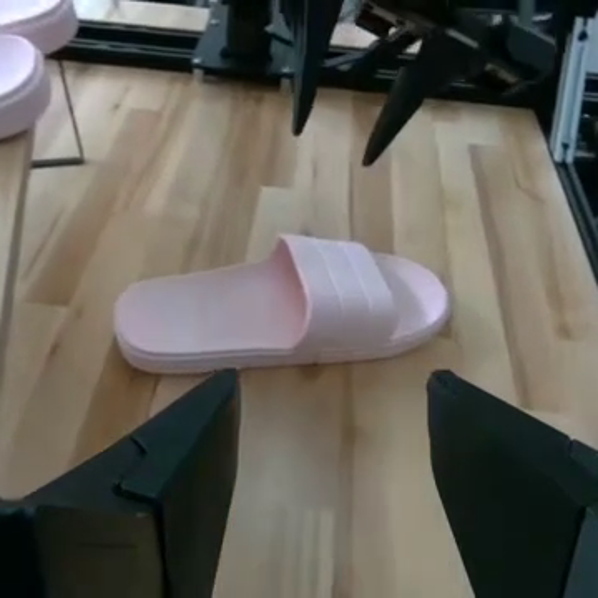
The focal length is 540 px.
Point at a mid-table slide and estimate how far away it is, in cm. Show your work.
Pixel: (281, 308)
Opposite edges: (114, 313), (444, 288)
Apparent size = sqrt((444 - 114)^2 + (313 - 288)^2) = 331 px
Real size: about 25.5 cm
Depth = focal length * real size / apparent size = 540 * 25.5 / 331 = 41.6 cm
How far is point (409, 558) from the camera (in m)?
0.331
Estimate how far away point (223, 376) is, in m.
0.104
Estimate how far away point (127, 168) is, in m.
0.552
